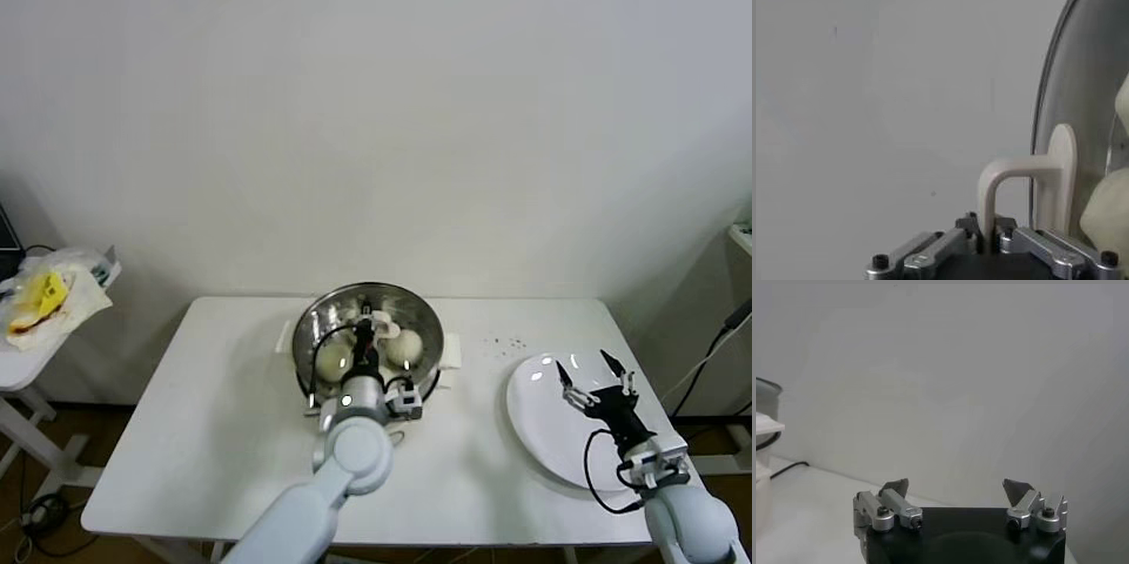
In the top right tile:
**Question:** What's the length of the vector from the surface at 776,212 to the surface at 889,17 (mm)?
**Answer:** approx. 320 mm

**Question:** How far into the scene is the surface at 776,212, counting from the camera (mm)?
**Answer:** approx. 512 mm

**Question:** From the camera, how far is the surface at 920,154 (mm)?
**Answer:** approx. 492 mm

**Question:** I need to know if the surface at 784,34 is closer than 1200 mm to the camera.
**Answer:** yep

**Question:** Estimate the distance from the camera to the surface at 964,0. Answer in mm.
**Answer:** approx. 469 mm

